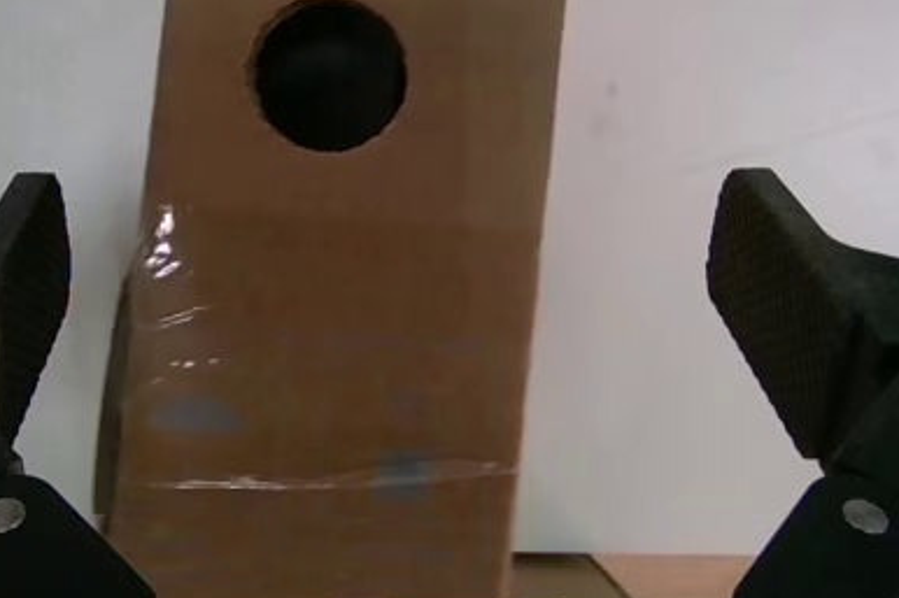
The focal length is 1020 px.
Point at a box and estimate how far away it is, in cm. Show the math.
Location: (320, 350)
Edges: (159, 83), (551, 122)
Apparent size = √((551 − 159)² + (122 − 83)²) = 394 px
Actual size ≈ 5.5 cm
Distance from the camera = focal length × actual size / apparent size = 1020 × 5.5 / 394 = 14.2 cm
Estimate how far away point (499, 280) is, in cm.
14.4
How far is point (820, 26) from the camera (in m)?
0.37
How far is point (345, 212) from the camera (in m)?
0.14
